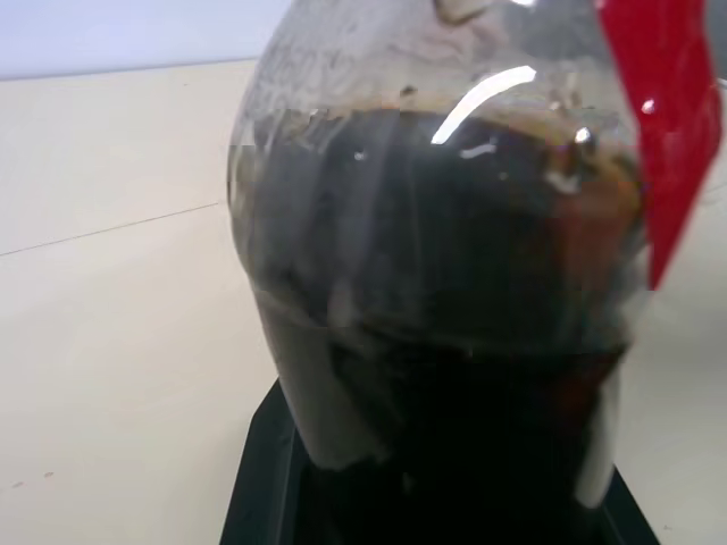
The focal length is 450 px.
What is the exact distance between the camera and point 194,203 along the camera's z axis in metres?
0.26

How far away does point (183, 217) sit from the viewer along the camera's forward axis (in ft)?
0.81

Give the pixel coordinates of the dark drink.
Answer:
(453, 295)

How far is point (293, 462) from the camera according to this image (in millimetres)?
62
